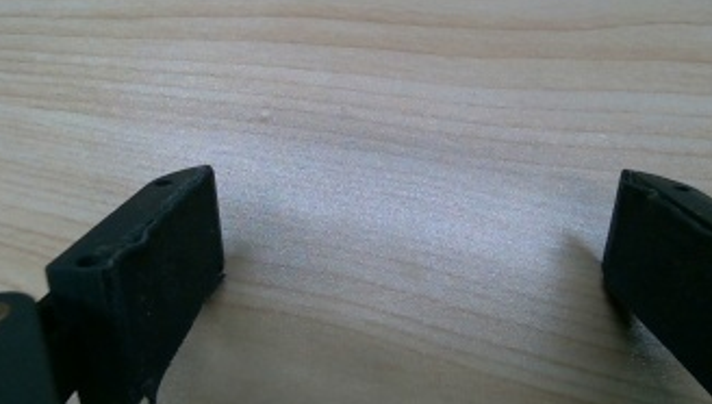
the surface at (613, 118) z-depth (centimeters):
11.6
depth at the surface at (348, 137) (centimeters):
11.5
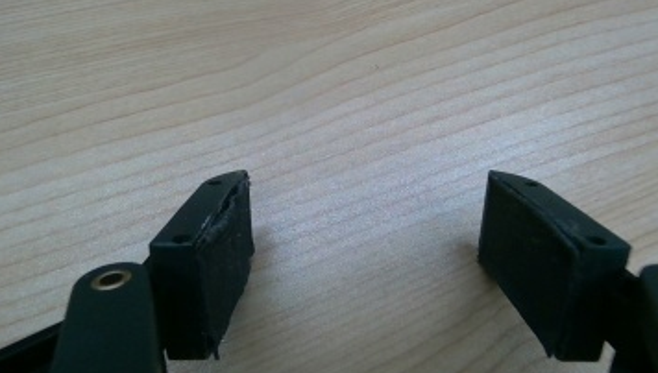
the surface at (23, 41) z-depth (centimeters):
14.7
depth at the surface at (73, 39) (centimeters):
14.7
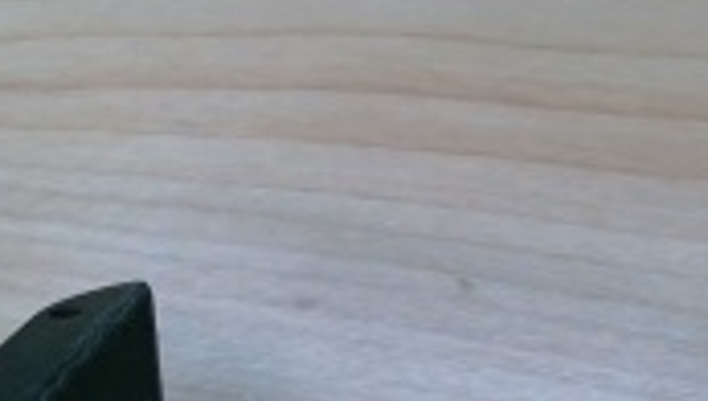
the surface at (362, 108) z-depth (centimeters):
13.1
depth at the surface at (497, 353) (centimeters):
10.8
